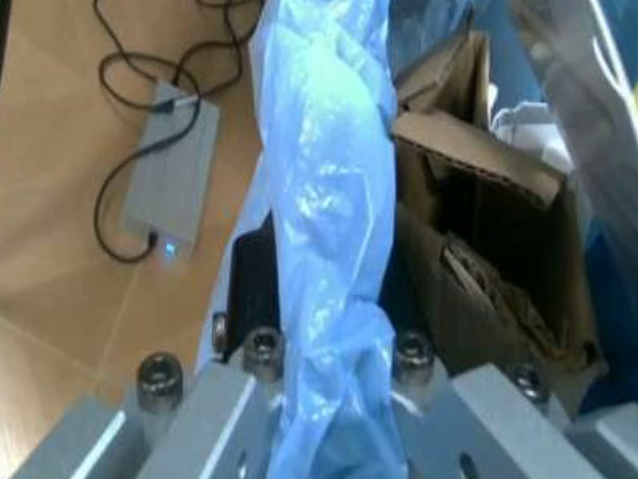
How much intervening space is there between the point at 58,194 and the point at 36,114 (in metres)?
0.134

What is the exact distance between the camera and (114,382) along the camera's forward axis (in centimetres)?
79.4

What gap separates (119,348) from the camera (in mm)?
815

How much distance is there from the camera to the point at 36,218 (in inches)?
32.58

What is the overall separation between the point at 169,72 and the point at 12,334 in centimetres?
51.0

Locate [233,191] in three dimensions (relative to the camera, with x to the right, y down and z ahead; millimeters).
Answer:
(-172, -73, 1029)

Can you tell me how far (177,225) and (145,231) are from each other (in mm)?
58

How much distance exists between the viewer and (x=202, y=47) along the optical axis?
3.728 ft

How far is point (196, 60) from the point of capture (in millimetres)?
1113

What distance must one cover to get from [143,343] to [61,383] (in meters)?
0.132

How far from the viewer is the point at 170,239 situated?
0.900 metres

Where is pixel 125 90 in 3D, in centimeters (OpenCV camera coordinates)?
(-38.5, -22.3, 100.0)

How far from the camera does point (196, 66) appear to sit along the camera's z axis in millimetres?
1107

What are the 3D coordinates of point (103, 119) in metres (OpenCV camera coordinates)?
(-0.412, -0.173, 0.955)

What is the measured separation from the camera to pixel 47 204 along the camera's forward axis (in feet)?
2.768

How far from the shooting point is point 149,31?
3.561 ft
